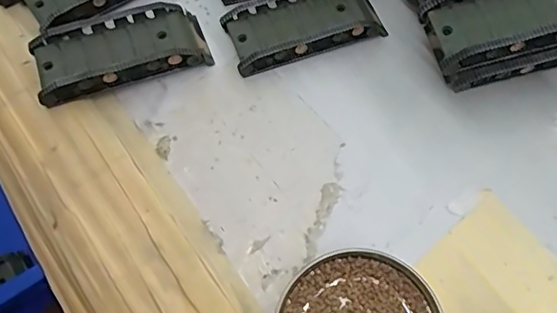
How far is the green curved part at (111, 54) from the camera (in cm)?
31.4
